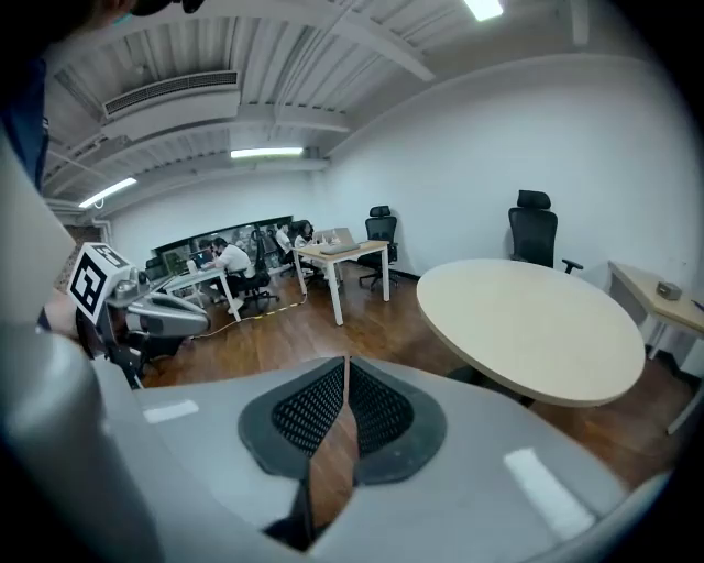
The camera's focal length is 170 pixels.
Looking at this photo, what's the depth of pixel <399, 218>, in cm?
It's roughly 219cm from the lens.
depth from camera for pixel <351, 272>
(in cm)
The camera is 300cm from pixel <351, 272>.
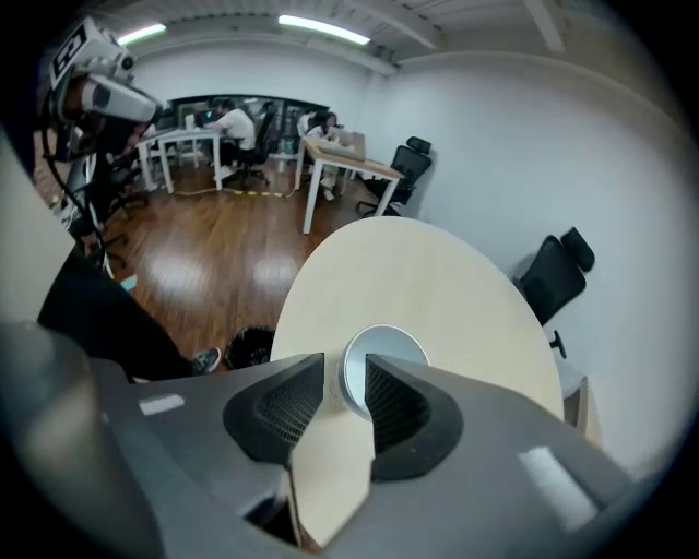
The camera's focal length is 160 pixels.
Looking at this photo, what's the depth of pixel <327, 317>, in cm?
It's roughly 22cm from the lens.
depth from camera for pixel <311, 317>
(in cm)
The camera is 21cm from pixel <311, 317>.
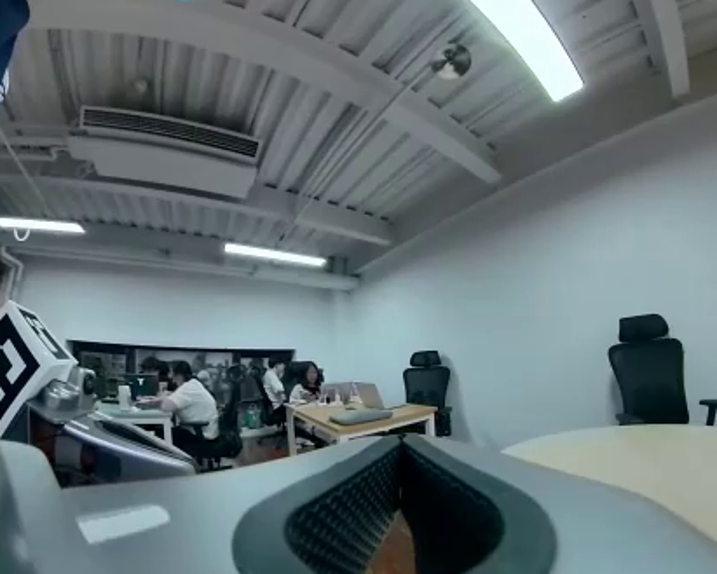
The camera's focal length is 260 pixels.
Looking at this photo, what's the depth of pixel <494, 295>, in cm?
It's roughly 198cm from the lens.
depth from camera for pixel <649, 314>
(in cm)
The camera is 96cm from pixel <649, 314>.
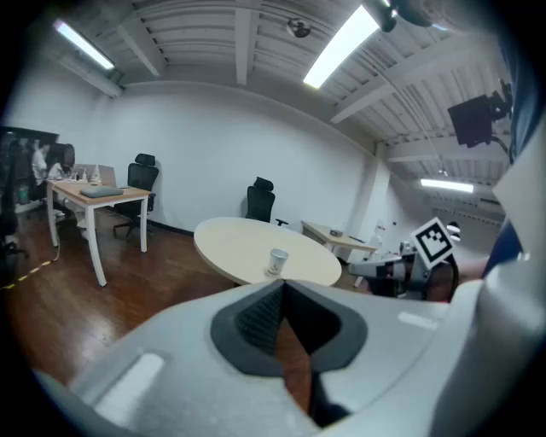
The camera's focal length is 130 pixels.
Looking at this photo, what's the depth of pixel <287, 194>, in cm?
It's roughly 203cm from the lens.
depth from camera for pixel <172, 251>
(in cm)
The camera is 129cm from pixel <172, 251>.
